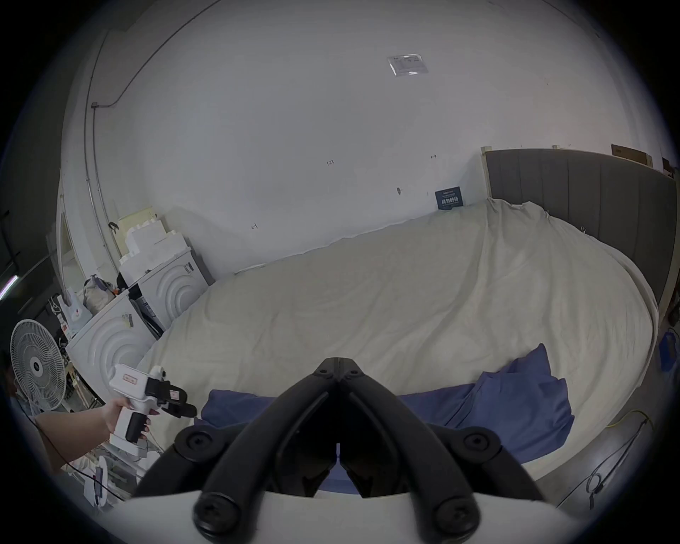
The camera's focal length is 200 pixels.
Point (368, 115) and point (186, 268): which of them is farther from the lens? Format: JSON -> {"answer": "point (186, 268)"}
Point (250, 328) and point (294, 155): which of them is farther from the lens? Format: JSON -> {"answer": "point (294, 155)"}
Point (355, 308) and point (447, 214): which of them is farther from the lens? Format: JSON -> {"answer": "point (447, 214)"}
